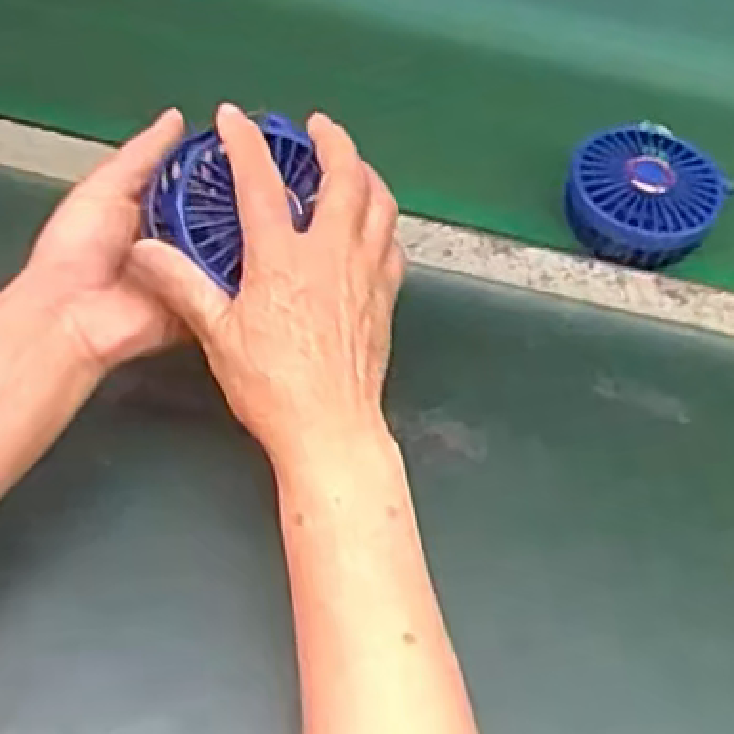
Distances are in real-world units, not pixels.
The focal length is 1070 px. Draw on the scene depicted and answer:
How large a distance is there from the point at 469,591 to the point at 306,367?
0.505 ft

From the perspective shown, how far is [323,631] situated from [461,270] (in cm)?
26.9

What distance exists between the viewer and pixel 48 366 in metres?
0.469

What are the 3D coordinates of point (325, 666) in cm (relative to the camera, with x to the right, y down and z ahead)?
(-1.6, 11.6, 42.0)

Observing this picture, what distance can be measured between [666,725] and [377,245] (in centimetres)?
25.9

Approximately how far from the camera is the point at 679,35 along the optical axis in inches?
30.02

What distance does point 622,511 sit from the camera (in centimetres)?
55.7

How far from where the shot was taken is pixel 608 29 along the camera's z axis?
2.511 ft

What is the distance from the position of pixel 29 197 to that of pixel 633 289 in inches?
14.18

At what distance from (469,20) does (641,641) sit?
1.515 ft

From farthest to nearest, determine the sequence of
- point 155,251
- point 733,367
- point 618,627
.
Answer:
point 733,367 > point 618,627 > point 155,251

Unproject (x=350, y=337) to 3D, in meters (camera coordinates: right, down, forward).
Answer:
(-0.007, -0.013, 0.467)

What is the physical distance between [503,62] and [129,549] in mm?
438

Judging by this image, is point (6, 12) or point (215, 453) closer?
point (215, 453)

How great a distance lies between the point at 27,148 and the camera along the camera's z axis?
0.650m

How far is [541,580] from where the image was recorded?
53.8cm

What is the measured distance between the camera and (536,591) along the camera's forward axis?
534 millimetres

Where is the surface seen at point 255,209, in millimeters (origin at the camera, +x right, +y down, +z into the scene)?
(-51, -72, 483)

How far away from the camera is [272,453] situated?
452mm

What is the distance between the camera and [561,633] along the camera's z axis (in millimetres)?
526

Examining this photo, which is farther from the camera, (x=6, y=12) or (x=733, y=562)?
(x=6, y=12)

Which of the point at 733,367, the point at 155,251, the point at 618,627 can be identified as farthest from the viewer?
the point at 733,367
